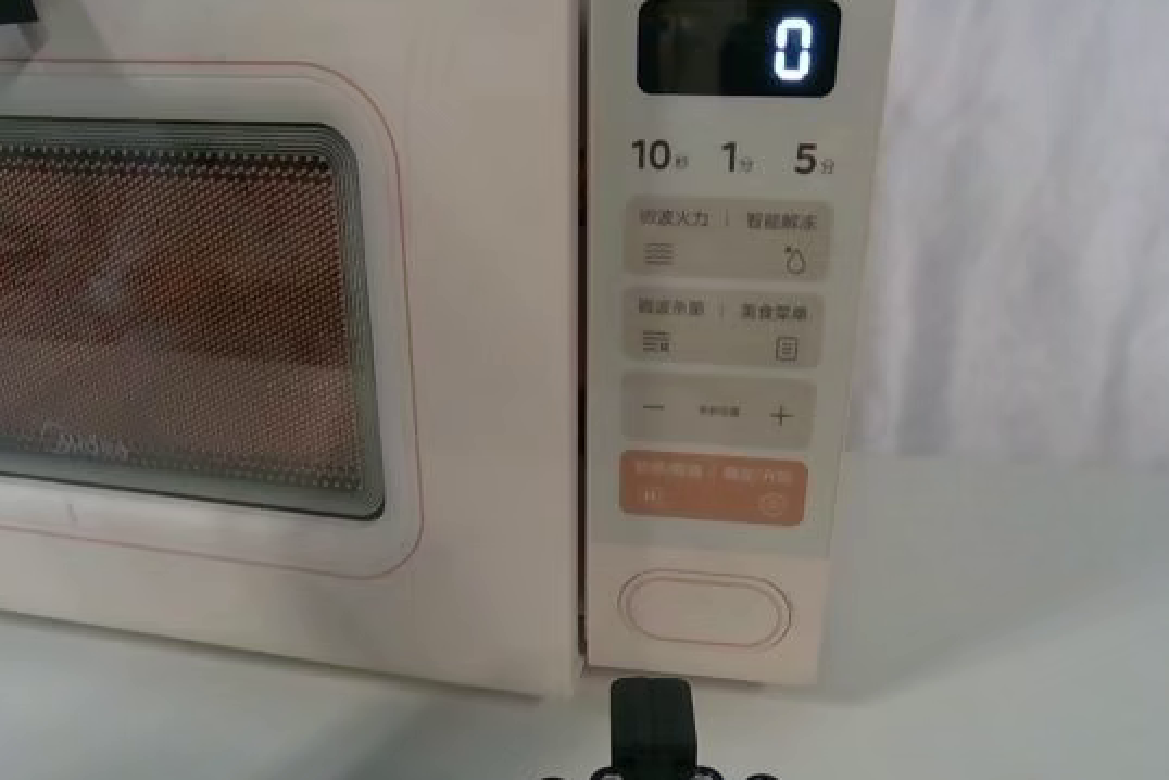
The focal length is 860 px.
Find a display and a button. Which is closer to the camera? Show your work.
Display: pixel (739, 44), depth ≈ 22.6 cm
Button: pixel (707, 611), depth ≈ 29.2 cm
Compare the depths: 22.6 < 29.2
Closer to the camera: display
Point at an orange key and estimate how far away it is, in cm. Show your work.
Position in the image: (718, 489)
Edges: (621, 481), (805, 493)
Apparent span = √((805 - 621)² + (493 - 481)²) = 184 px
Actual span ≈ 5.9 cm
Distance from the camera = focal length × actual span / apparent span = 860 × 5.9 / 184 = 27.6 cm
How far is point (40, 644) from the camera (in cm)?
33.0
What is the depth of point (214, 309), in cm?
27.9
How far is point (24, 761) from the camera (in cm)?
27.6
